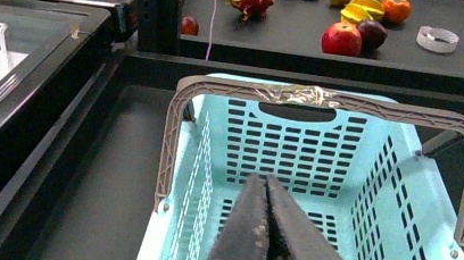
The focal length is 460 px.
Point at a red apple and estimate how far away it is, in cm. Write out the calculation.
Pixel: (342, 38)
Edge pixels: (322, 36), (360, 40)
Span in pixels = √((360 − 322)² + (40 − 36)²) = 38 px
True span ≈ 9.2 cm
Distance from the camera = focal length × true span ÷ span in pixels = 460 × 9.2 ÷ 38 = 111.4 cm
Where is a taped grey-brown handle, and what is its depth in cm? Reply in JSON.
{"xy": [312, 95], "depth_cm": 39.2}
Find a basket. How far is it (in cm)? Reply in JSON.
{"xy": [357, 172], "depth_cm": 66.8}
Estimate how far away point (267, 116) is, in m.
0.655
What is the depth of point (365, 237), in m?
0.599
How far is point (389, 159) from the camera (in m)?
0.586
